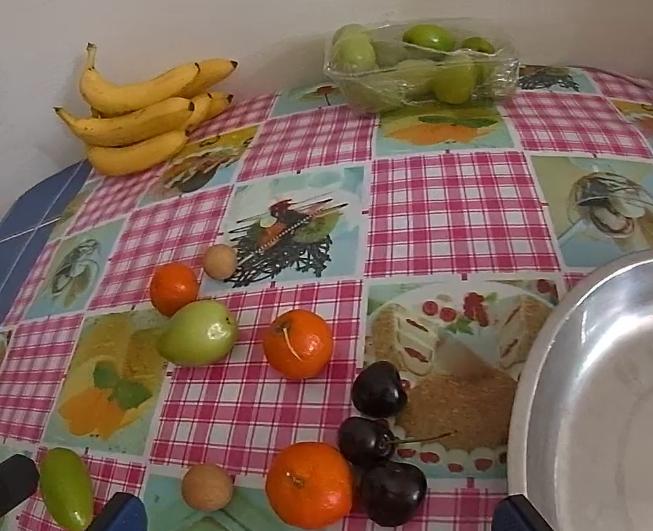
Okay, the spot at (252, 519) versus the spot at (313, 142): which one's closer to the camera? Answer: spot at (252, 519)
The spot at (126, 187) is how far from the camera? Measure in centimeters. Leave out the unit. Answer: 46.7
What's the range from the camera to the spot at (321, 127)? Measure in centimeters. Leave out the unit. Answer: 40.8
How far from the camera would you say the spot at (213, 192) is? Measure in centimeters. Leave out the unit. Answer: 37.6
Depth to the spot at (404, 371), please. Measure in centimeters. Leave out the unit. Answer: 21.3
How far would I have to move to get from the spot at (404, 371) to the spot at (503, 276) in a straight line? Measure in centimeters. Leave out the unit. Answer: 8.5
